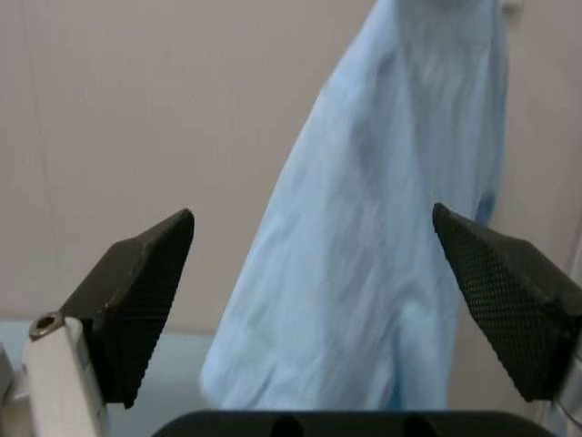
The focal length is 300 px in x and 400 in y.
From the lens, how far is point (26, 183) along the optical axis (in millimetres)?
587

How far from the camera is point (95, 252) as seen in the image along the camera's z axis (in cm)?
62.6

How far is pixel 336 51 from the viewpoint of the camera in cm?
50.7

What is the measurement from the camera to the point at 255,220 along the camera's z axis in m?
0.587

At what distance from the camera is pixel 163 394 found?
2.016 ft
